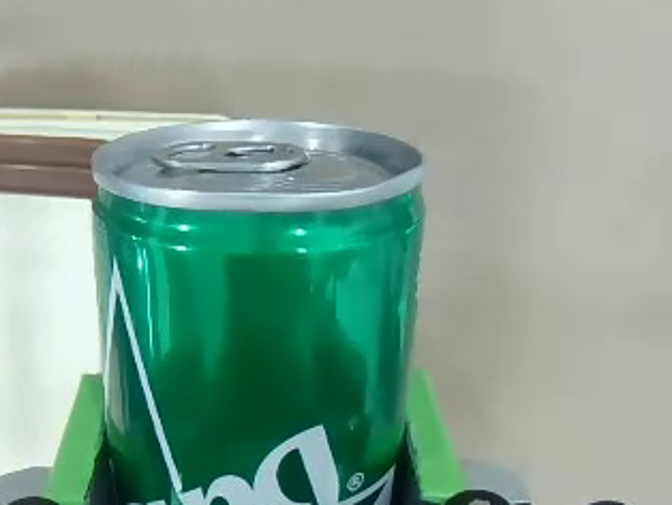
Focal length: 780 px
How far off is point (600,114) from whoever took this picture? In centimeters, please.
It's about 39.2 centimeters away.
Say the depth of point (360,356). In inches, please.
The depth is 4.3 inches.
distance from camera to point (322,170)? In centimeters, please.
The depth is 11.4 centimeters.
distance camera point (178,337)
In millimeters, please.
104 millimeters from the camera.
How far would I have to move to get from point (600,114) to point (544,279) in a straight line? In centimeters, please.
9.2 centimeters
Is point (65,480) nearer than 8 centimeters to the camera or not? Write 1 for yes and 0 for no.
0
